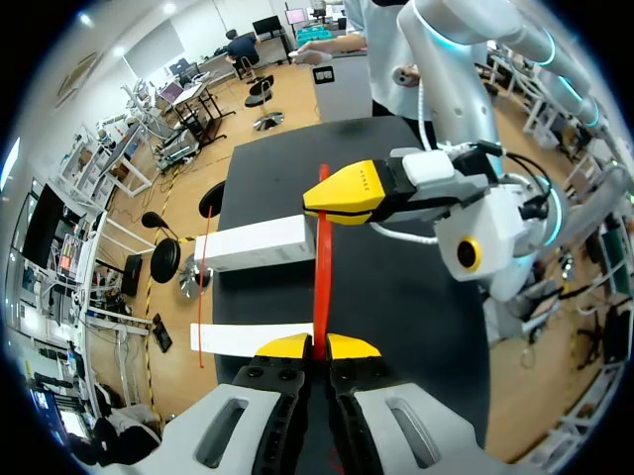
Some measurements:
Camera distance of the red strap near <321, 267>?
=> approximately 0.12 m
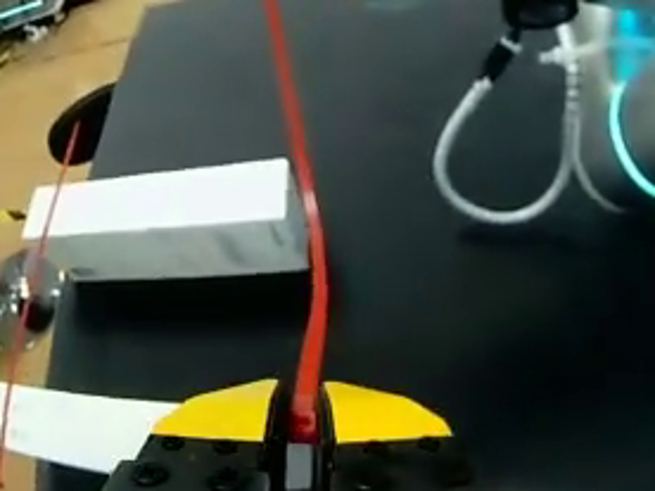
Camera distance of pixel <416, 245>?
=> approximately 0.51 m
